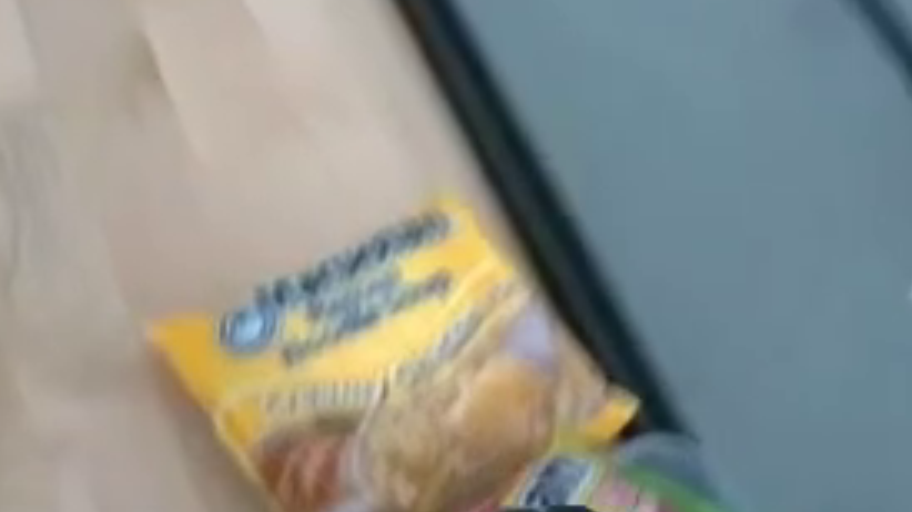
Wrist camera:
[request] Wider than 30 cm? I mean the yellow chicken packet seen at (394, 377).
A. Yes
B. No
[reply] B.
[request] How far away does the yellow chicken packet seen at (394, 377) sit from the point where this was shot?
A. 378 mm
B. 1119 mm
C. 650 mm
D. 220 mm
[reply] A.
